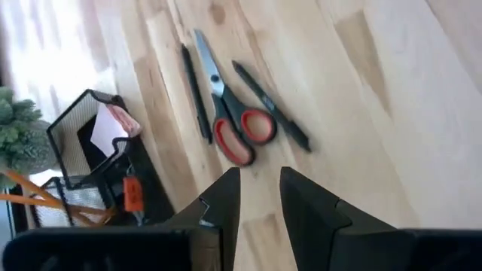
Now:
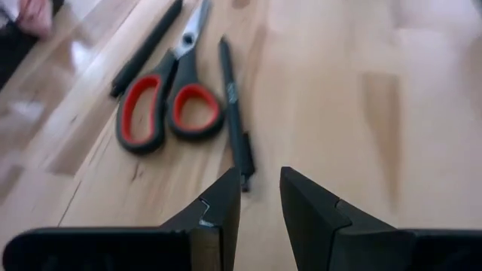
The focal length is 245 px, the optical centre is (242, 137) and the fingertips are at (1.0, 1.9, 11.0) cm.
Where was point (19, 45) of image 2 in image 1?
[138, 146]
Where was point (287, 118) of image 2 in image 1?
[308, 96]
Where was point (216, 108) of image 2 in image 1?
[267, 118]
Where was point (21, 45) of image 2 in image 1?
[138, 145]
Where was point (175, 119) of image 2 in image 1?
[250, 136]
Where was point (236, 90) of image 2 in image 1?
[270, 98]
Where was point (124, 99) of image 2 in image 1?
[216, 140]
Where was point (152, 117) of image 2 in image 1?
[239, 142]
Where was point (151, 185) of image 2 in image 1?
[265, 177]
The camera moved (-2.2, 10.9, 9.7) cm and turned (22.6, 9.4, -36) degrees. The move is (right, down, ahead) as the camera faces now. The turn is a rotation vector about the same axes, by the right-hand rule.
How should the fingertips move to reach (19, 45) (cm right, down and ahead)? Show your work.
In image 1: (138, 146)
Lens distortion: small
Without the rotation = (138, 146) rotated by (-22.6, -9.4, 36) degrees = (69, 159)
Parallax in y = 159 − 45 = 114 px
Pixels from centre = 159 − 137 = 22 px
Depth = (focal length × move down − pixels from centre × move ahead) / parallax = (245 × 10.9 − 22 × 9.7) / 114 = (2670.5 − 213.4) / 114 = 2457.1 / 114 = 21.6 cm
Right of the camera ≈ -19.9 cm
Down from the camera ≈ -8.2 cm
Offset = (right, down, depth) − fingertips = (-19.9, -8.2, 21.6) − (1.0, 1.9, 11.0) = (-20.9, -10.1, 10.6) cm
If I closed now, would that point be between the fingertips? no
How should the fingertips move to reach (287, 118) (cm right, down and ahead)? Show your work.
In image 1: (308, 96)
Lens distortion: small
Without the rotation = (308, 96) rotated by (-22.6, -9.4, 36) degrees = (252, 223)
Parallax in y = 223 − 118 = 105 px
Pixels from centre = 223 − 137 = 86 px
Depth = (focal length × move down − pixels from centre × move ahead) / parallax = (245 × 10.9 − 86 × 9.7) / 105 = (2670.5 − 834.2) / 105 = 1836.3 / 105 = 17.5 cm
Right of the camera = (x − centre x) × depth / focal length = (287 − 242) × 17.5 / 245 = 3.2 cm
Down from the camera = (y − centre y) × depth / focal length = (118 − 137) × 17.5 / 245 = -1.4 cm
Offset = (right, down, depth) − fingertips = (3.2, -1.4, 17.5) − (1.0, 1.9, 11.0) = (2.2, -3.3, 6.5) cm
If I closed now, would that point be between the fingertips? no
